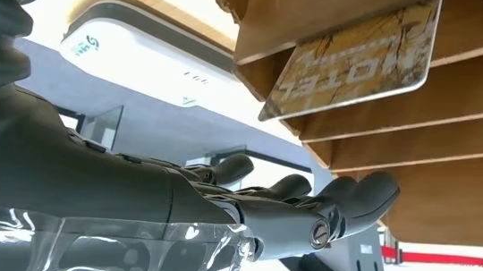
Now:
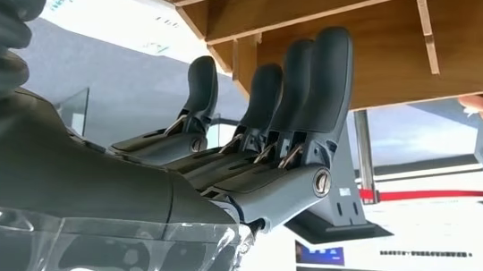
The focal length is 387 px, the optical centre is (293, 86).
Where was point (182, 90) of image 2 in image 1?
[212, 119]
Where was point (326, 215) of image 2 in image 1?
out of view
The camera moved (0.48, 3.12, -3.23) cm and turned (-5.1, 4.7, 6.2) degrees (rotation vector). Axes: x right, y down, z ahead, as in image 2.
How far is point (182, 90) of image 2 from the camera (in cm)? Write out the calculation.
Match in image 1: (212, 119)
Lens distortion: small
Corrected for the turn = (212, 119) rotated by (5.1, -4.7, -6.2) degrees = (181, 95)
Disparity in y = 95 − 90 = 5 px, too small to triangulate
Depth ≈ 287.8 cm
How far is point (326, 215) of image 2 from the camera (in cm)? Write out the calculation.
Match in image 1: out of view, so can't triangulate
Depth ≈ 138.0 cm
